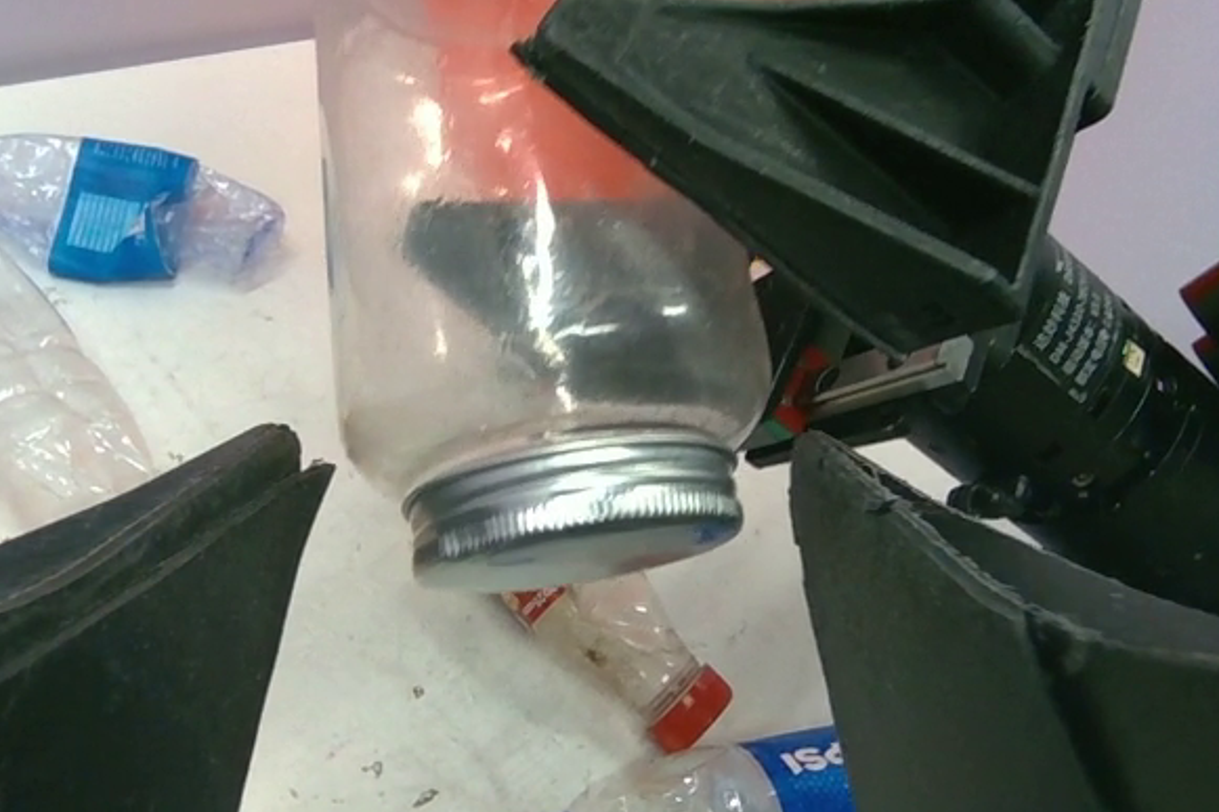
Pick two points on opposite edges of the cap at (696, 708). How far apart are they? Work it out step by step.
True span: about 4.1 cm
Edges: (661, 747), (723, 679)
Apparent span = sqrt((723 - 661)^2 + (747 - 679)^2) = 92 px
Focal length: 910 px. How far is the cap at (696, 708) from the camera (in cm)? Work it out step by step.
Distance = focal length * true span / apparent span = 910 * 4.1 / 92 = 40.6 cm
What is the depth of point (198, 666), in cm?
10.9
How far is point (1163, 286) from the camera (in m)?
0.623
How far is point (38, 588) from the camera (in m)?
0.080
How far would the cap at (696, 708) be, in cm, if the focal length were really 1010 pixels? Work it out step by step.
Distance = focal length * true span / apparent span = 1010 * 4.1 / 92 = 45.0 cm
